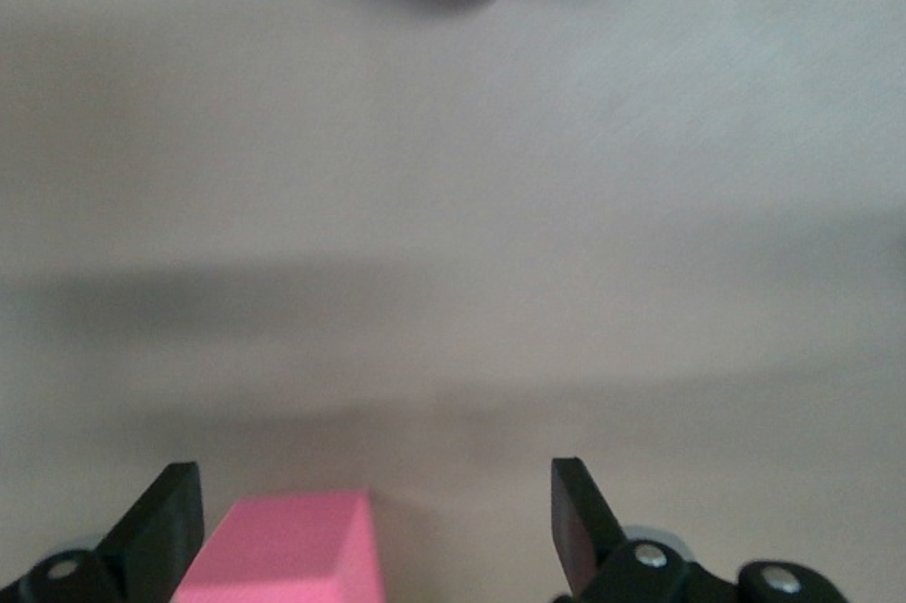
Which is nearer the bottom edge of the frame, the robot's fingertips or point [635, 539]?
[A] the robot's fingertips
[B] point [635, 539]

B

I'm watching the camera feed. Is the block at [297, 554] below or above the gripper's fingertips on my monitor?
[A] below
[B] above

A

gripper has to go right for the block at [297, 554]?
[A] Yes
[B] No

B

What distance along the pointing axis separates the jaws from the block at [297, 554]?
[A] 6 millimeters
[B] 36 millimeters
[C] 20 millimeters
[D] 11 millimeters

B

